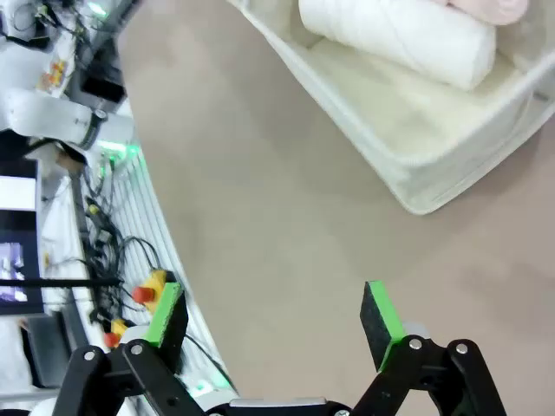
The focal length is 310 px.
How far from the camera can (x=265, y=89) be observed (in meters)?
0.415

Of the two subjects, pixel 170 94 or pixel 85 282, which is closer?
pixel 170 94

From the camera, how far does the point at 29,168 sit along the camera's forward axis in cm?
98.3

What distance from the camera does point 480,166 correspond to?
0.829ft

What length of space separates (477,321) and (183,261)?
1.323 ft

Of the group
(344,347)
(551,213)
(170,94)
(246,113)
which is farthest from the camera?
(170,94)

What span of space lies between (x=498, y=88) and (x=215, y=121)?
15.20 inches

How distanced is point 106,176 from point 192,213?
594 mm

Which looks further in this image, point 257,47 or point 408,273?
point 257,47

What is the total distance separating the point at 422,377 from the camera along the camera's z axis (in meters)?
0.091

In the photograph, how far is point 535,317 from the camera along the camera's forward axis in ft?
0.697

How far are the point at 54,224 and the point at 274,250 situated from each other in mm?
1203

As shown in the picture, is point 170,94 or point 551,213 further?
point 170,94

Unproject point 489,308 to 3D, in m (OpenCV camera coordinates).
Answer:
(0.200, 0.089, 0.241)

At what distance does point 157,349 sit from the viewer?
98 mm

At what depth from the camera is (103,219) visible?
87.3 cm

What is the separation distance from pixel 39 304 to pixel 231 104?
103.0cm

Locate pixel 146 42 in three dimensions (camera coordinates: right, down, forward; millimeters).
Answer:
(-316, -413, 635)

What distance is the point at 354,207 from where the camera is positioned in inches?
13.02

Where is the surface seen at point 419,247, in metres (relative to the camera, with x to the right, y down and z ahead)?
(0.139, 0.033, 0.288)

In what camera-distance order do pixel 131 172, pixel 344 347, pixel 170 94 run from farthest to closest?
pixel 131 172
pixel 170 94
pixel 344 347

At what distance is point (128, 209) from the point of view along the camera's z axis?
32.48 inches

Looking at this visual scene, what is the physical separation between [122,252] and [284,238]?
0.640 m
